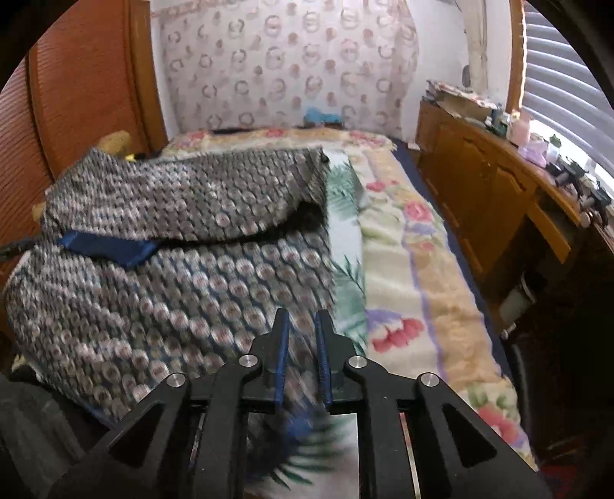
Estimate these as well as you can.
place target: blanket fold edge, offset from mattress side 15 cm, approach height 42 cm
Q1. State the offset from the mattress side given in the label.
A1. 15 cm

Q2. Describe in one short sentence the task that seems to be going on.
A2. A robot seems to be spreading or folding a patterned blanket on a bed.

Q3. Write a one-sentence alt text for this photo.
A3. A bedroom seen past a black gripper, with a dark patterned blanket partly covering a floral bed.

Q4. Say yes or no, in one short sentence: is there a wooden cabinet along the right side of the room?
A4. Yes, a wooden cabinet stands along the right side.

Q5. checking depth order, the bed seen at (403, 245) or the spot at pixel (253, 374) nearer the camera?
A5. spot at pixel (253, 374)

